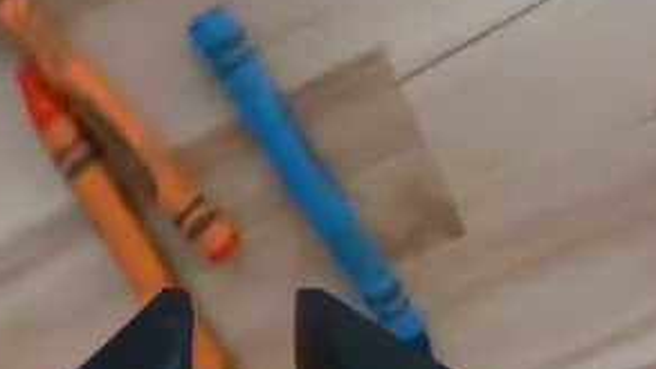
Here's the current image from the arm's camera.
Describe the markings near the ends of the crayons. They have dark bands running around them near the ends.
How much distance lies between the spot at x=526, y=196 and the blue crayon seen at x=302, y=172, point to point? 47 millimetres
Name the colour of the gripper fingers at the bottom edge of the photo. Black
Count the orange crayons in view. There are two orange crayons.
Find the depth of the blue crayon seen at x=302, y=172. 149 millimetres
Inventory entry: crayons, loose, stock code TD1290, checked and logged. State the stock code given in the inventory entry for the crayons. TD1290
